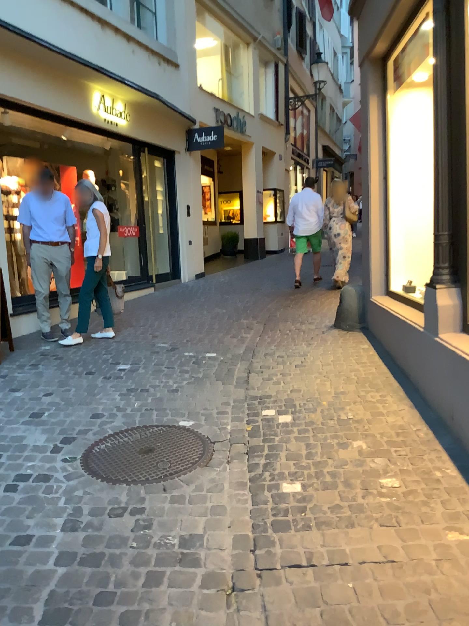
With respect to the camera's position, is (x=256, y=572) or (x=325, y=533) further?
(x=325, y=533)

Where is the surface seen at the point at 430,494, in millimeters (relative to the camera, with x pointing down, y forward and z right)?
(857, 2369, 897)

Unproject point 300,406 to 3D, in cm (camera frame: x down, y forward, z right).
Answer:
(68, 352, 45)

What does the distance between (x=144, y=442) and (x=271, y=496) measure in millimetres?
938

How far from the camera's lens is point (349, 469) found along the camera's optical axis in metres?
2.64

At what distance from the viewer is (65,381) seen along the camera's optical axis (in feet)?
13.3

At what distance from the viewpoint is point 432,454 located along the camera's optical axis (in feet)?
8.98

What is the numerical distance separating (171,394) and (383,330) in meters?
1.94

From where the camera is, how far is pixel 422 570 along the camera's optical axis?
190 cm

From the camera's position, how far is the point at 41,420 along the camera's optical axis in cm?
336

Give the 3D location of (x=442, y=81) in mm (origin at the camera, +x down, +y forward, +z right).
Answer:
(-1345, 3100, 1246)

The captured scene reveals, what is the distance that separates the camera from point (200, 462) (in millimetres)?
2824

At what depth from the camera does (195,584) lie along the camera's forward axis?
74.4 inches

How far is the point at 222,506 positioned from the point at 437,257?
1969mm

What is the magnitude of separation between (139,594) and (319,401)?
2.01 meters

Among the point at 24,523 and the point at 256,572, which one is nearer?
the point at 256,572

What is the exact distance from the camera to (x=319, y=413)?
3375mm

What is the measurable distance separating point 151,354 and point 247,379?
3.53ft

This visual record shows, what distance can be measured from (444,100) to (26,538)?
319cm

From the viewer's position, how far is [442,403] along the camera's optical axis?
3.09m
